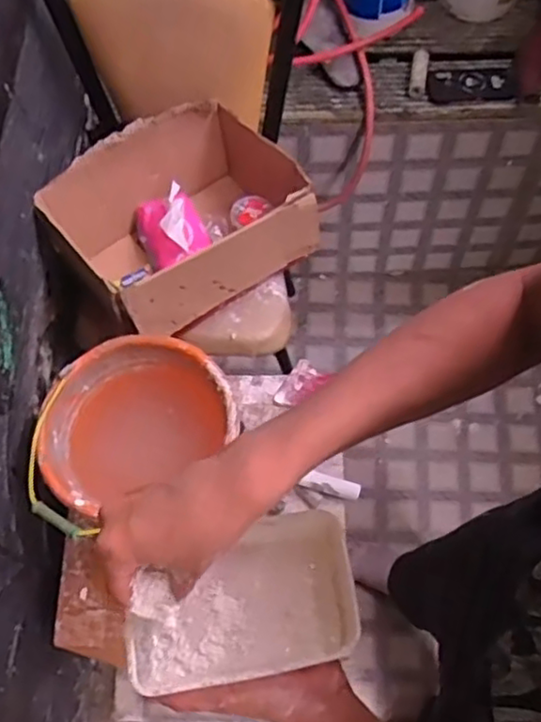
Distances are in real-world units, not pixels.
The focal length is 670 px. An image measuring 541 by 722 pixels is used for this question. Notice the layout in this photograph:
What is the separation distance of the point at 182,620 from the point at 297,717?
0.117 m

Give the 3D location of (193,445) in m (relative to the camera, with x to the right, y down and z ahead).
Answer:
(-0.112, 0.132, 1.023)

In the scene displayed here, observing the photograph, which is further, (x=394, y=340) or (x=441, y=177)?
(x=441, y=177)

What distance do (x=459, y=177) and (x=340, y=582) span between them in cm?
118.5

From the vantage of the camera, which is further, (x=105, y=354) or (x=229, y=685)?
(x=105, y=354)

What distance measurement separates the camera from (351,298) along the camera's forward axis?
69.62 inches

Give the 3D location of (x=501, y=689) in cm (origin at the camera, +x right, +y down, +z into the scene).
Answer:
(15.6, 22.1, 41.8)

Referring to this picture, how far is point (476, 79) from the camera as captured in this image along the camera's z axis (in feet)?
4.399

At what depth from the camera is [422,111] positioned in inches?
53.05

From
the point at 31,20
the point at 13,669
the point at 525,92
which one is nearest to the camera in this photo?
the point at 13,669

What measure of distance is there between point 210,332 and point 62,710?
707 millimetres

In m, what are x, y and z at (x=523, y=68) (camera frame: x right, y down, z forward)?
(0.510, -0.575, 1.349)

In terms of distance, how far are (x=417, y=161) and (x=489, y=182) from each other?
0.183 metres

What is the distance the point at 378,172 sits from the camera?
4.838 ft

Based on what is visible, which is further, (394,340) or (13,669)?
(13,669)

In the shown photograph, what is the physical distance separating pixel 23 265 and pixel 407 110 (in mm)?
787

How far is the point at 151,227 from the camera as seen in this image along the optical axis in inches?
47.93

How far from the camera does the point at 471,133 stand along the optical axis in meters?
1.367

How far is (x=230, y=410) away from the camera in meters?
0.976

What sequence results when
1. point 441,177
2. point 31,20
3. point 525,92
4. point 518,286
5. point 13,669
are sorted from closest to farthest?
point 518,286 < point 13,669 < point 31,20 < point 525,92 < point 441,177

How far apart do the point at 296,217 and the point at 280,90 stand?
0.287m

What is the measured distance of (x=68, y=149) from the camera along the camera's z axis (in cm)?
124.3

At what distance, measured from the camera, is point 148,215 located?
3.986 ft
